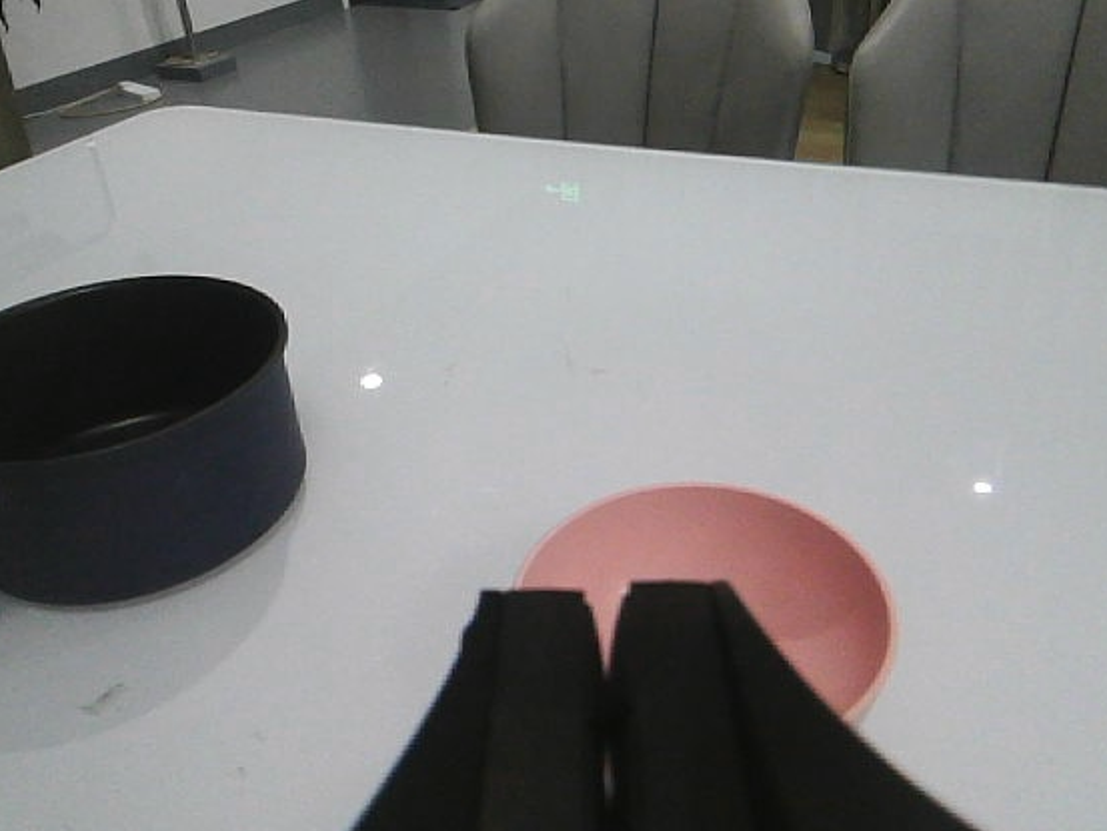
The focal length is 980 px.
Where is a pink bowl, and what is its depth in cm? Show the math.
Position in the image: (809, 585)
Edges: (549, 534), (896, 632)
Apparent size = √((896 - 549)² + (632 - 534)²) = 361 px
Actual size ≈ 13.0 cm
Distance from the camera = focal length × actual size / apparent size = 980 × 13.0 / 361 = 35.3 cm
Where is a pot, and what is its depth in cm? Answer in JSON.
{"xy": [133, 453], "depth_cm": 39.8}
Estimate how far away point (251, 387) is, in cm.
43.4
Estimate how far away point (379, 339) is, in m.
0.641
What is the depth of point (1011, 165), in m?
1.214
